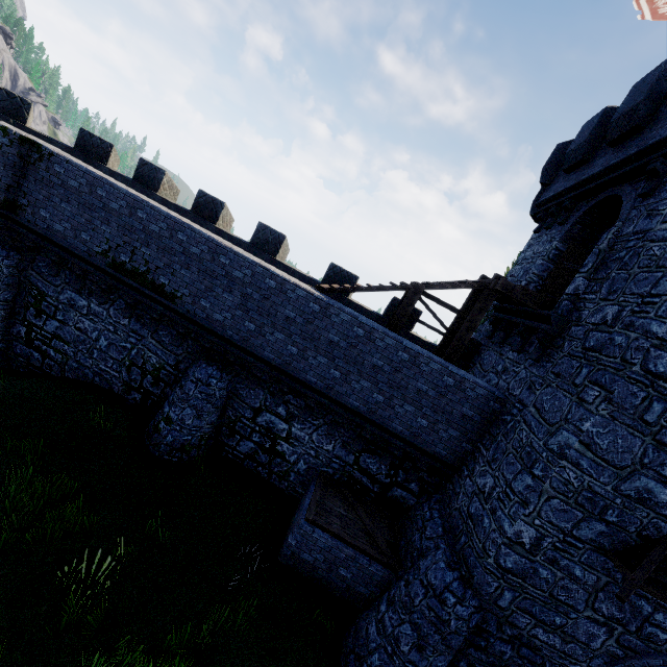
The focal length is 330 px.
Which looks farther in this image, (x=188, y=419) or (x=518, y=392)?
(x=188, y=419)

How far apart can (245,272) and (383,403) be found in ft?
19.0

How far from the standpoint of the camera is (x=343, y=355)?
10133mm

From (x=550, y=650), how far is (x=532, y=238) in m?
13.9

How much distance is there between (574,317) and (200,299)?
34.9ft

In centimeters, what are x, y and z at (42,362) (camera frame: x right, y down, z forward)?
(-1063, 105, 1217)

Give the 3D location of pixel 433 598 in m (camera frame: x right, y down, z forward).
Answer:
(2.18, 5.81, 7.30)

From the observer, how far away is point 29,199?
10.8m

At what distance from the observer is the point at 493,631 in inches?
285

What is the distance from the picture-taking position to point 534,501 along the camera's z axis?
6.96 metres

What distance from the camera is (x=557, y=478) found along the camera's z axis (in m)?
6.80

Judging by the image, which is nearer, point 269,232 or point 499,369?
point 499,369

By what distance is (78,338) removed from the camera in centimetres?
1183

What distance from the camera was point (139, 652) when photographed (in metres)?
5.82

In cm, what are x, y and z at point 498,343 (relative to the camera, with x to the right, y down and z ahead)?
(585, 35, 1182)

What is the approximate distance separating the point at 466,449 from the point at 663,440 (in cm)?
457

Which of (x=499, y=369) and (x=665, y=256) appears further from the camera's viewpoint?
(x=499, y=369)

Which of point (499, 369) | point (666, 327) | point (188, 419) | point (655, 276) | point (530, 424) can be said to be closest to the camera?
point (666, 327)

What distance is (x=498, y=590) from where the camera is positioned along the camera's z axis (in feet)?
23.7

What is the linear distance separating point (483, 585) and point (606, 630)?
2.60m

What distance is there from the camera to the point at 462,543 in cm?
823

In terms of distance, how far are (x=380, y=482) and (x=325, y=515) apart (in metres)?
2.38

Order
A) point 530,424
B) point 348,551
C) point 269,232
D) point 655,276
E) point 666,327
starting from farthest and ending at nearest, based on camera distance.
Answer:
point 269,232 > point 348,551 > point 530,424 > point 655,276 > point 666,327
